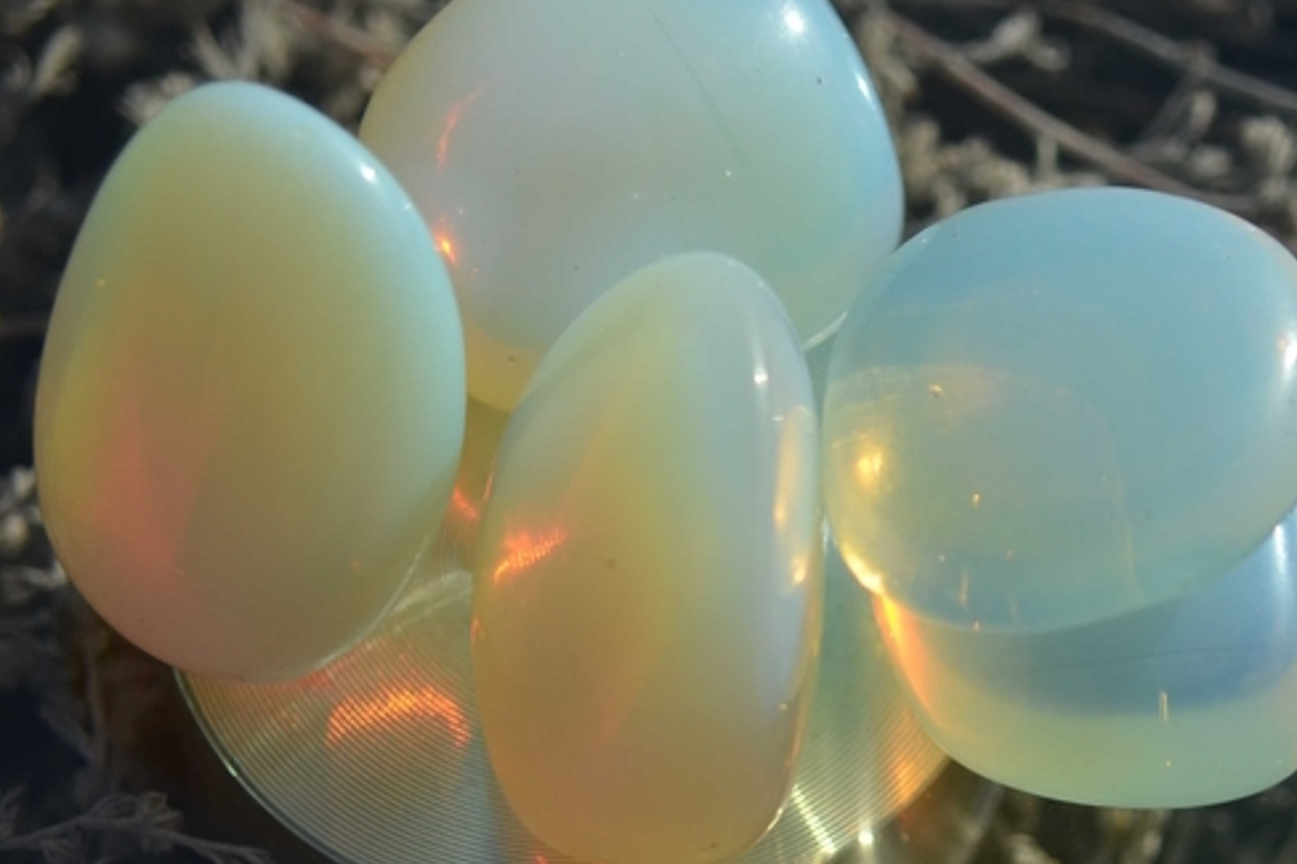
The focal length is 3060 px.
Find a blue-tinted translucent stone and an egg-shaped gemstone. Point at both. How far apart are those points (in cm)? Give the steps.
Blue-tinted translucent stone: at (636, 126), depth ≈ 13.8 cm
Egg-shaped gemstone: at (652, 572), depth ≈ 12.7 cm
Gap in the image plane ≈ 2.0 cm
Depth gap = 13.8 - 12.7 = 1.1 cm
Distance = sqrt(gap in the image plane^2 + depth gap^2) = sqrt(2.0^2 + 1.1^2) = 2.3 cm
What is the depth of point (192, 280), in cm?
12.9
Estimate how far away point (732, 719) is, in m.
0.129
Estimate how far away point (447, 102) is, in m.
0.140
